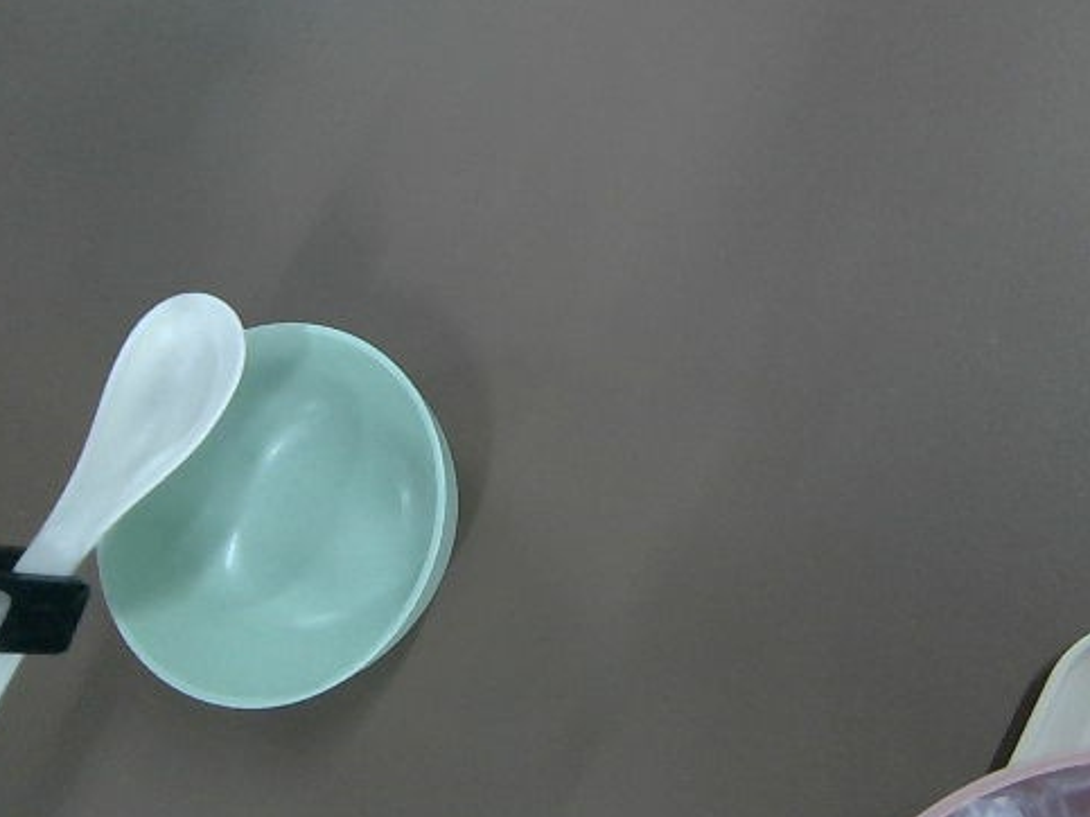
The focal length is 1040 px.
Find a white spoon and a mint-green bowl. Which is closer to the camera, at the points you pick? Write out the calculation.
White spoon: pixel (174, 375), depth ≈ 33.6 cm
Mint-green bowl: pixel (285, 556), depth ≈ 41.0 cm
Depths: 33.6 < 41.0
Closer to the camera: white spoon
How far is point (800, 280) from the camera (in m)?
0.404
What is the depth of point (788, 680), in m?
0.368
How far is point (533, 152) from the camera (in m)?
0.443
